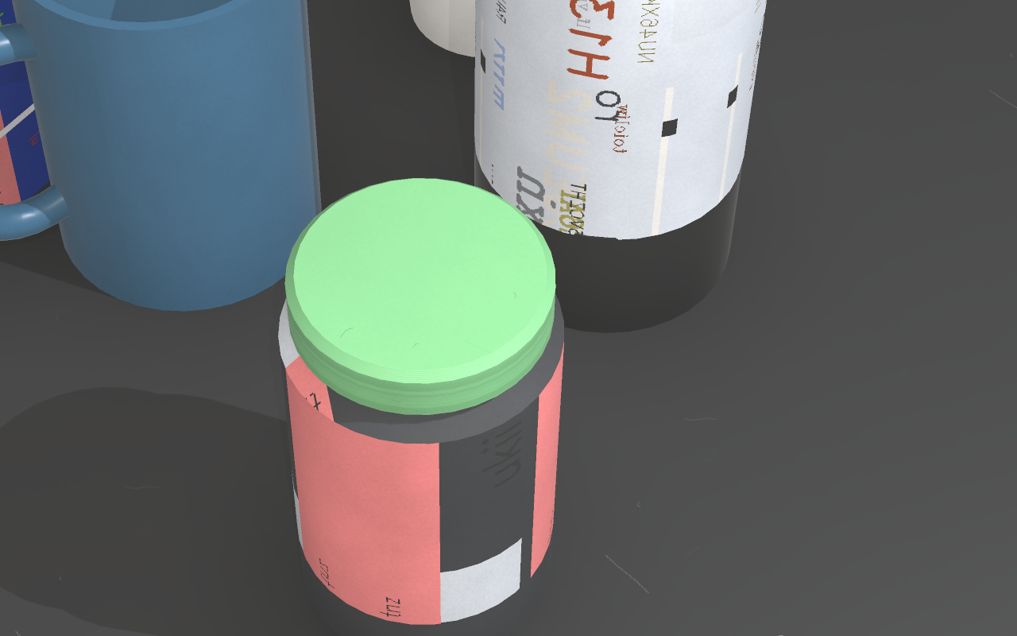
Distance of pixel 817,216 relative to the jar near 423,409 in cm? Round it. 22 cm
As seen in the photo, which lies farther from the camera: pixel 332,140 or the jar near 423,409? Pixel 332,140
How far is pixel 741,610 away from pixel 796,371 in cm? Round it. 8 cm
